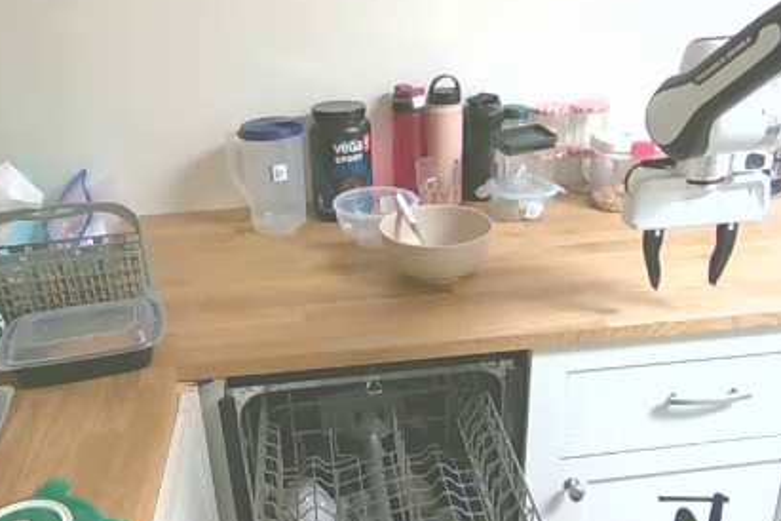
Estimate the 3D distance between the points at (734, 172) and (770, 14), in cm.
29.4
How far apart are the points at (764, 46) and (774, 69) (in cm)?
2.5
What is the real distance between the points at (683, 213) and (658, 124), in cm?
19.8
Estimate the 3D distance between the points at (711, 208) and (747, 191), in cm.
5.4
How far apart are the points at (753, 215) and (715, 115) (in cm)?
28.4
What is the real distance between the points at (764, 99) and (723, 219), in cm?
22.3
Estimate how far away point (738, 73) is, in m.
0.781
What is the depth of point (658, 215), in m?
1.025
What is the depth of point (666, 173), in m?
1.018
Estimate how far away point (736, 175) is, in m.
0.994
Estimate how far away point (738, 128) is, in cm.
85.8
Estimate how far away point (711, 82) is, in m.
0.814
